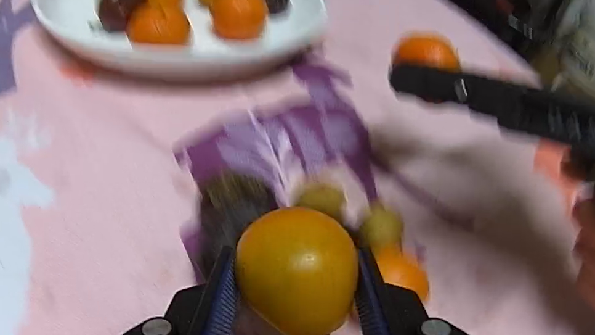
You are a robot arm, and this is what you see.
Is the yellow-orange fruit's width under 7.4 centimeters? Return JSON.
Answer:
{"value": true}
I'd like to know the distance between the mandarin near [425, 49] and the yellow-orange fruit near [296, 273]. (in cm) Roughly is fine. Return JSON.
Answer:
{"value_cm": 13}
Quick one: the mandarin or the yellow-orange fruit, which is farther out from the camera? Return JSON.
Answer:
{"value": "mandarin"}
